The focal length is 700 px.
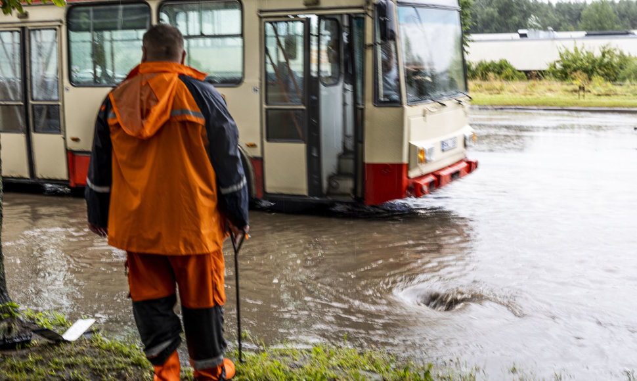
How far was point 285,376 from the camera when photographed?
13.0 ft

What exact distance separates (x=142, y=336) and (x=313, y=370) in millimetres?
1020

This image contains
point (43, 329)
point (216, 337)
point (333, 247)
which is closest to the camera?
point (216, 337)

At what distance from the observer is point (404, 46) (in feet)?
27.6

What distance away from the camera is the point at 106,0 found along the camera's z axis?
965cm

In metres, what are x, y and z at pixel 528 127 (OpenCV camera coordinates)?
(6.11, -1.83, 20.48)

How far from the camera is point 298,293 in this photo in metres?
6.07

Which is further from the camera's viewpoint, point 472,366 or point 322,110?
point 322,110

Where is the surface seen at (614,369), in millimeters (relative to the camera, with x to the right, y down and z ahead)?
(1879, 1136, 4469)

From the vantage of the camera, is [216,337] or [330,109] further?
[330,109]

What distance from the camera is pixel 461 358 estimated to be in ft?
15.2

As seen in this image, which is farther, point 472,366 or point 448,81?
point 448,81

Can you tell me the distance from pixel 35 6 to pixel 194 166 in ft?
25.8

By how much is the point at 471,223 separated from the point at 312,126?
2307 millimetres

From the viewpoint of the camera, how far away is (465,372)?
14.3ft

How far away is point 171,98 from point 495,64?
45.3 metres

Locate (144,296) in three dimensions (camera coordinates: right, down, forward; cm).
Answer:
(-89, 54, 358)

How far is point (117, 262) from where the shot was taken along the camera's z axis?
7023 millimetres

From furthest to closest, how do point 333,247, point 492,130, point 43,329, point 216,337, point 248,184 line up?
point 492,130, point 248,184, point 333,247, point 43,329, point 216,337

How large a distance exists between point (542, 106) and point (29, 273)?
24950 millimetres

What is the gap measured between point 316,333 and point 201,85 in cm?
228

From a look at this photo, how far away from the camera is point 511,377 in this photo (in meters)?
4.31

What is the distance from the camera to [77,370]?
160 inches
